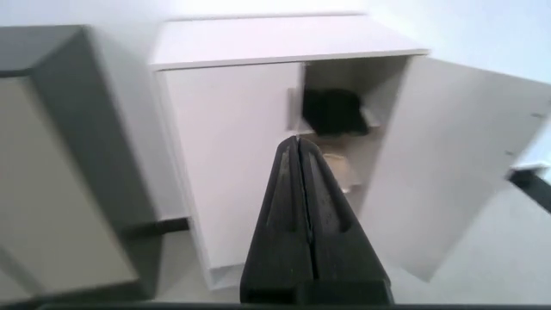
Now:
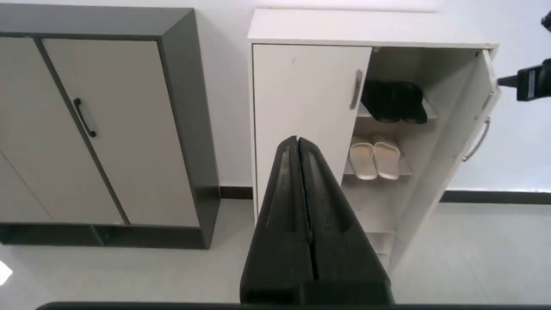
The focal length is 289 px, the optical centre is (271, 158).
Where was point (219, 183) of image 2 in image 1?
[159, 218]
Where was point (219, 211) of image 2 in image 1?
[163, 248]
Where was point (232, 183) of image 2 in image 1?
[175, 215]
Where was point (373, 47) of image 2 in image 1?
[301, 62]
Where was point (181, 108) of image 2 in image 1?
[83, 153]
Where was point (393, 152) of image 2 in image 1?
[341, 163]
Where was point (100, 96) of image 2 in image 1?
out of view
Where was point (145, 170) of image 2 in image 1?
[52, 229]
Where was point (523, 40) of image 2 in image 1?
[447, 37]
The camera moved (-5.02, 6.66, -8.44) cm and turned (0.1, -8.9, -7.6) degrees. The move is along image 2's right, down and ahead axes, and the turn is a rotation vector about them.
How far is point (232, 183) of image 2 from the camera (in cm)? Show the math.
Match in image 1: (175, 215)
Lens distortion: small
Without the rotation = (175, 215) rotated by (-0.1, 8.9, 7.6) degrees = (216, 203)
Parallax in y = 203 - 183 = 20 px
Pixels from centre = 203 - 158 = 45 px
Depth = (focal length * move down - pixels from centre * move ahead) / parallax = (289 * 6.66 - 45 * (-8.44)) / 20 = (1924.74 - (-379.8)) / 20 = 2304.54 / 20 = 115.2 cm
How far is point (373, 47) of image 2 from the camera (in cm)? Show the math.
Match in image 1: (301, 62)
Lens distortion: small
Without the rotation = (301, 62) rotated by (-0.1, 8.9, 7.6) degrees = (360, 67)
Parallax in y = 67 - 47 = 20 px
Pixels from centre = 67 - 158 = -91 px
Depth = (focal length * move down - pixels from centre * move ahead) / parallax = (289 * 6.66 - (-91) * (-8.44)) / 20 = (1924.74 - 768.04) / 20 = 1156.7 / 20 = 57.8 cm
